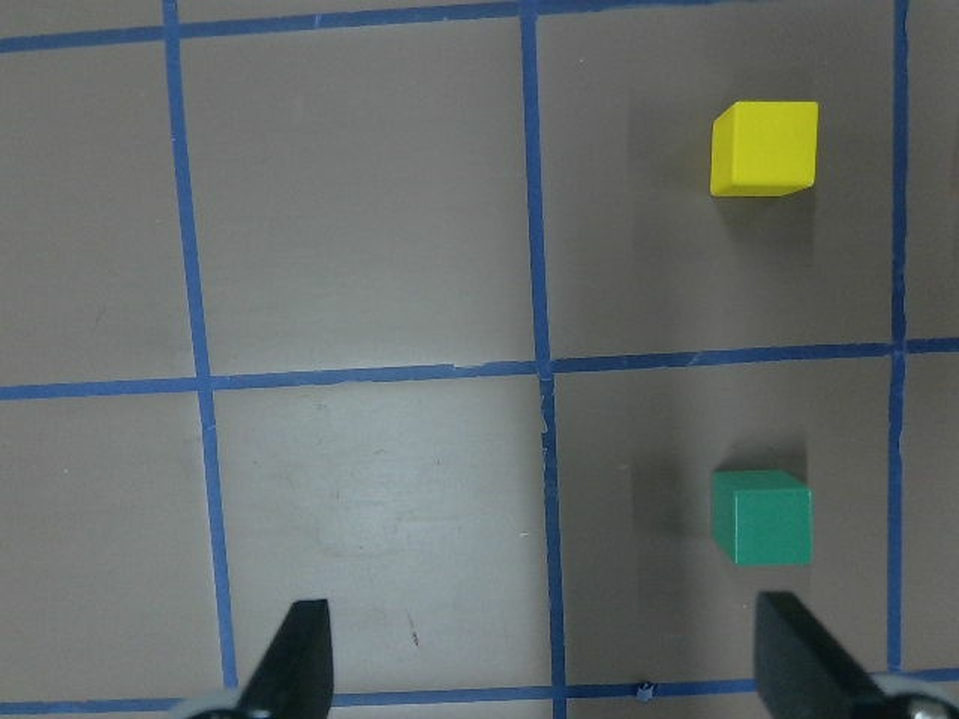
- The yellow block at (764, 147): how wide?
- Measured across, the yellow block at (764, 147) comes to 0.064 metres.
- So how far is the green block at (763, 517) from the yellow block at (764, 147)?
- From the green block at (763, 517) to the yellow block at (764, 147) it is 0.228 metres.
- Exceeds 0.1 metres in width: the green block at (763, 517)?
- Nope.
